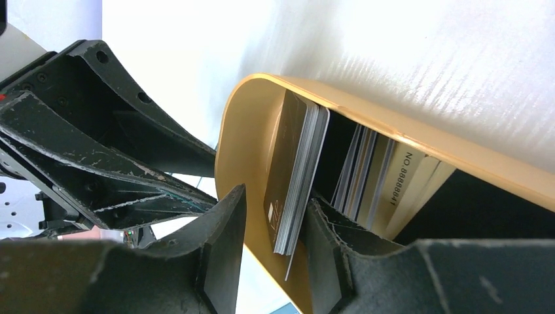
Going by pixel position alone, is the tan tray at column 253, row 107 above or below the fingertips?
above
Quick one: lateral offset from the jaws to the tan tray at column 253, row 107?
0.013 meters to the left
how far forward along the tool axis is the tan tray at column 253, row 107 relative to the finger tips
0.060 meters
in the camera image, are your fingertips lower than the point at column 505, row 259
no
